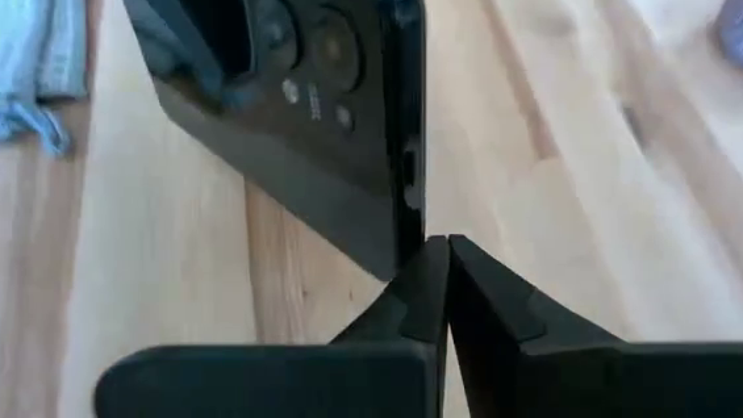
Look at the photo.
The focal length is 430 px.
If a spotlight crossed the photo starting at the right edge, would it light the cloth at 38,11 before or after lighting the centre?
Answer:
after
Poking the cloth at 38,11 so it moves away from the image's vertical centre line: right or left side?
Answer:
right
